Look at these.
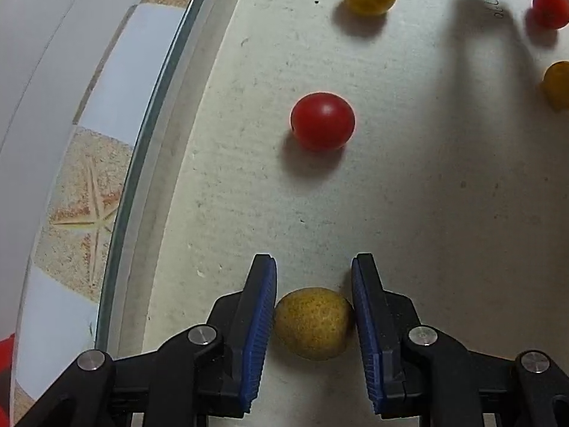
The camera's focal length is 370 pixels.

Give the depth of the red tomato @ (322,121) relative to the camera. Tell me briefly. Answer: Roughly 120 millimeters.
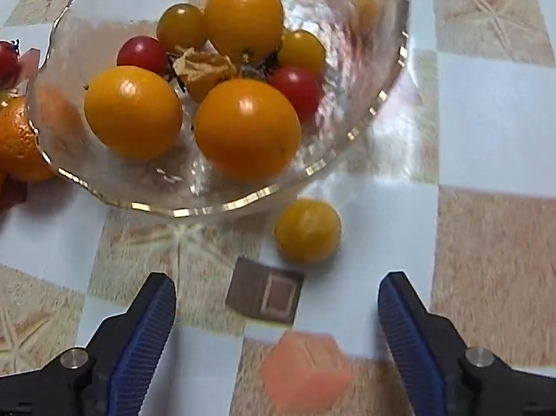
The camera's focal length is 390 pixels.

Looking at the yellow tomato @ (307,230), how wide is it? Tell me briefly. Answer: 22 millimeters
